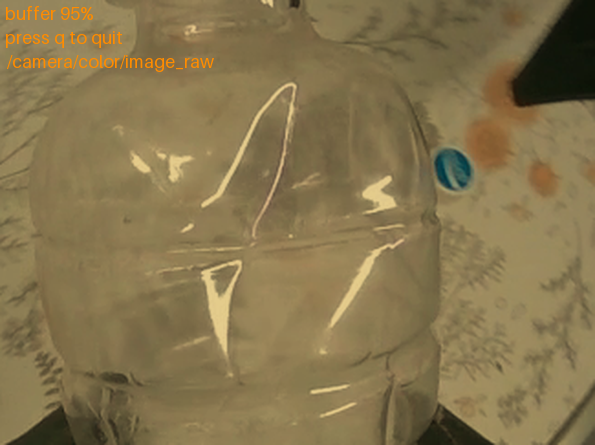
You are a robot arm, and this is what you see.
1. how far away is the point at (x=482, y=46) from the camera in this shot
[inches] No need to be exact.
Maybe 18 inches.
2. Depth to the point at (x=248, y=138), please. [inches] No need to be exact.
About 4 inches from the camera.
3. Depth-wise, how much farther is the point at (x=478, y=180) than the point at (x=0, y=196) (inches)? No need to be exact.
It's 4 inches deeper.
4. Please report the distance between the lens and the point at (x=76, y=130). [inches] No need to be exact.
Somewhere near 4 inches.
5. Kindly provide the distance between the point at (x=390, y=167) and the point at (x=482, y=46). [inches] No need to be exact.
roughly 15 inches
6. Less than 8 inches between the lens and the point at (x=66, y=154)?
yes
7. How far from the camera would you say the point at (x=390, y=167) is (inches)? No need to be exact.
Around 4 inches.
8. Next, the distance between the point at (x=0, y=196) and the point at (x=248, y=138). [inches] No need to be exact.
About 11 inches apart.
